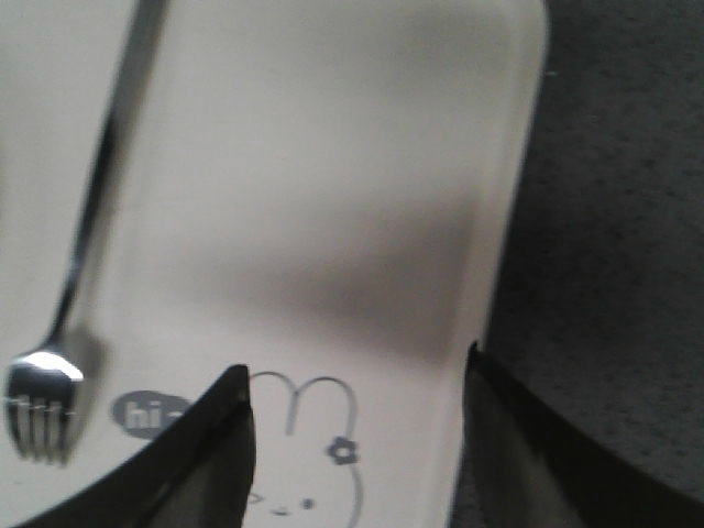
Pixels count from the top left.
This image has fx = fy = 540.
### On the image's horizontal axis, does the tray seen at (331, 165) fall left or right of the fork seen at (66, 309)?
right

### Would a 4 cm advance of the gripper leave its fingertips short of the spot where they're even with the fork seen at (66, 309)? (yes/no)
yes

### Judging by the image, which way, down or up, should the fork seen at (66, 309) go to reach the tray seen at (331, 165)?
up

